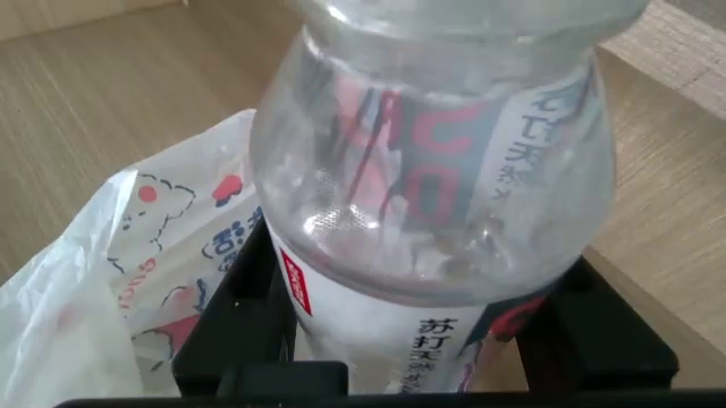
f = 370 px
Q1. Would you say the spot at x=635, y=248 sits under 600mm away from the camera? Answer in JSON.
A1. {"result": true}

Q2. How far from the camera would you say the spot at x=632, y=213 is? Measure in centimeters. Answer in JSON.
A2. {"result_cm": 34.3}

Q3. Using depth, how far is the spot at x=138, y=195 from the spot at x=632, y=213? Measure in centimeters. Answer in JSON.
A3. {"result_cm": 40.1}

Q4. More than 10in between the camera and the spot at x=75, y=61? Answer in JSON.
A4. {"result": true}

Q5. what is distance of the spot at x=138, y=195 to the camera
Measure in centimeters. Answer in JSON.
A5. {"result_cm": 22.7}

